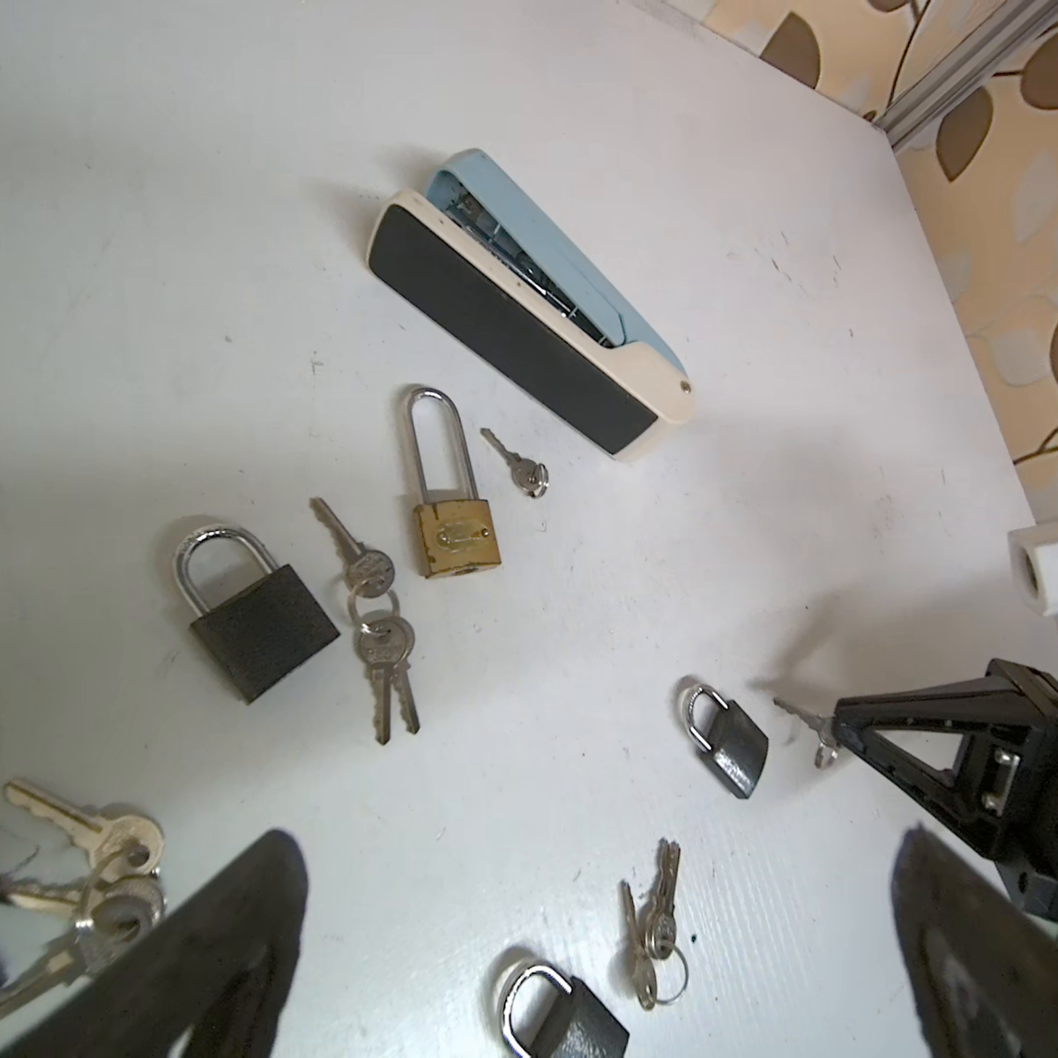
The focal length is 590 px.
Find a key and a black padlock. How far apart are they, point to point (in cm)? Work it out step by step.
Key: at (530, 475), depth: about 26.4 cm
Black padlock: at (736, 743), depth: about 27.6 cm
Offset in the image plane: about 15.0 cm
Depth offset = 27.6 - 26.4 = 1.2 cm
Total distance = sqrt(offset in the image plane^2 + depth offset^2) = sqrt(15.0^2 + 1.2^2) = 15.0 cm
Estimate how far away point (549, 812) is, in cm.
22.9
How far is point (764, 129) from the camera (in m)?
0.505
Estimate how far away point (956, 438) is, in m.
0.551
